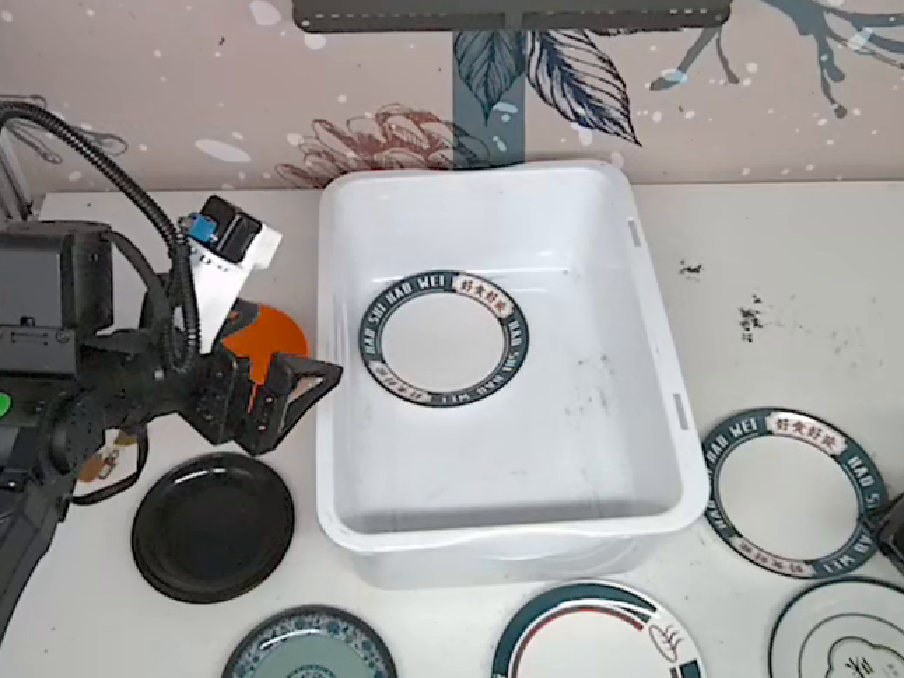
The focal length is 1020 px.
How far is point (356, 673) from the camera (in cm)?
87.1
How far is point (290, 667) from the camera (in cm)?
86.9
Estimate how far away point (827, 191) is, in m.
1.24
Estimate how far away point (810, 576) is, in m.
0.91
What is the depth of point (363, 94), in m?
1.17
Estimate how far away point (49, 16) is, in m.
1.09
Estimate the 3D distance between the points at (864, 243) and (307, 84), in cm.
67.3
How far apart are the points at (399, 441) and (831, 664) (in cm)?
43.6
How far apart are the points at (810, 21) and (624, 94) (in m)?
0.21
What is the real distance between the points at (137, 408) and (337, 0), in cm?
46.6
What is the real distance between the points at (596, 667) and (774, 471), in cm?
26.9
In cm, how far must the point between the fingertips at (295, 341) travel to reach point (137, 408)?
15.0
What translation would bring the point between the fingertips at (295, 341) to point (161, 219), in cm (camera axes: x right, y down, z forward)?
-6.4, -8.1, -11.8
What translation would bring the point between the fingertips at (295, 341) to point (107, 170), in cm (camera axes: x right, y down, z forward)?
-9.7, -11.1, -12.0
